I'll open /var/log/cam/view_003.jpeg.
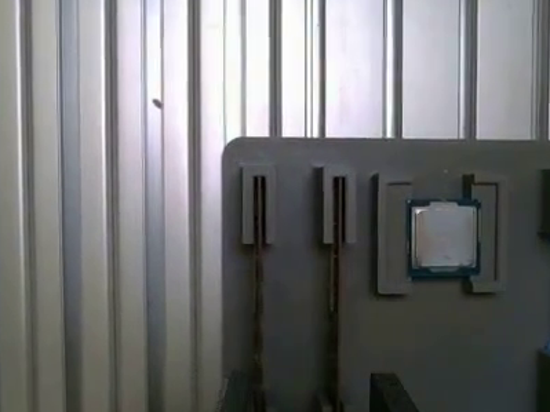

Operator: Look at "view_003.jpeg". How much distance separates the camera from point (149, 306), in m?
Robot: 0.26 m
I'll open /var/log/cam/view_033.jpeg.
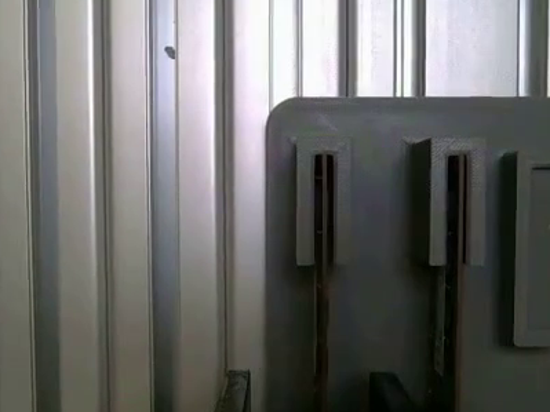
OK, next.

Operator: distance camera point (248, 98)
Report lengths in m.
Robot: 0.18 m
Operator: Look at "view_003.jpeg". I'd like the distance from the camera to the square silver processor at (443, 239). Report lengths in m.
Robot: 0.26 m
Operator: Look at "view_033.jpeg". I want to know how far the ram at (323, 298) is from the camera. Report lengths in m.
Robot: 0.16 m
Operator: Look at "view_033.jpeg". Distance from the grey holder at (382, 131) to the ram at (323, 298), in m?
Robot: 0.05 m
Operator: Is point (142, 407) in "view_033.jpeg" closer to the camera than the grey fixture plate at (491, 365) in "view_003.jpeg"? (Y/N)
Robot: Y
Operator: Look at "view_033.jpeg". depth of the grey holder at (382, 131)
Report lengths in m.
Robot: 0.17 m
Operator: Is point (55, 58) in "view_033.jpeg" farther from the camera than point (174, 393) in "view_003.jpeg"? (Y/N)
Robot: N
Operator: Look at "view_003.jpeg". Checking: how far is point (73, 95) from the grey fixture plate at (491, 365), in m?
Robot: 0.25 m
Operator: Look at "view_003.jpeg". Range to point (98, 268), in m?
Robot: 0.26 m
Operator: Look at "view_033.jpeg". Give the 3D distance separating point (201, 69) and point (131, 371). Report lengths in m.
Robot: 0.10 m
